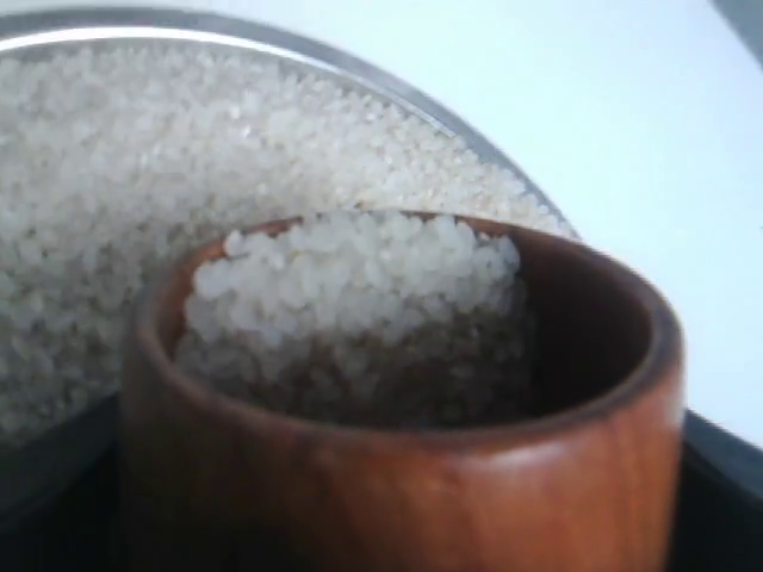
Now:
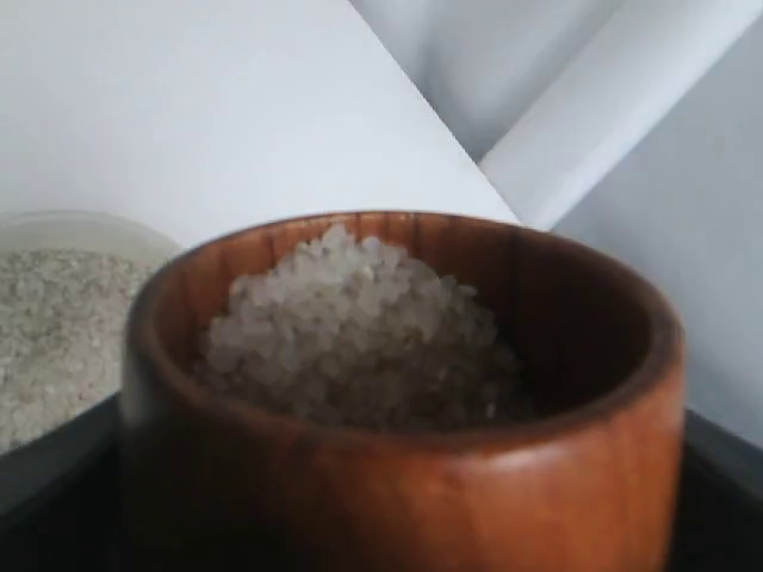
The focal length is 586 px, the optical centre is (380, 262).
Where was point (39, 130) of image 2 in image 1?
out of view
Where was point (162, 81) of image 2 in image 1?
out of view
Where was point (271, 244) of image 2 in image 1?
moved
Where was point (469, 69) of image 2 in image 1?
out of view
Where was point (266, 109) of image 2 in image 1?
out of view
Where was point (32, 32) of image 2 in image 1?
out of view
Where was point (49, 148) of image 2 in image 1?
out of view
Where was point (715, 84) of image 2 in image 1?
out of view
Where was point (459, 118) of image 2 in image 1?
out of view
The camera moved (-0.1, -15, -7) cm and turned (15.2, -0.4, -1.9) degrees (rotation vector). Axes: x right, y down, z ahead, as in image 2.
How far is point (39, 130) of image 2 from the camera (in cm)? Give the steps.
In image 1: out of view, so can't triangulate
Depth by eye ≈ 35.2 cm
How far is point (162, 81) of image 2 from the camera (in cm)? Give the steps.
In image 1: out of view, so can't triangulate
Depth by eye ≈ 41.4 cm
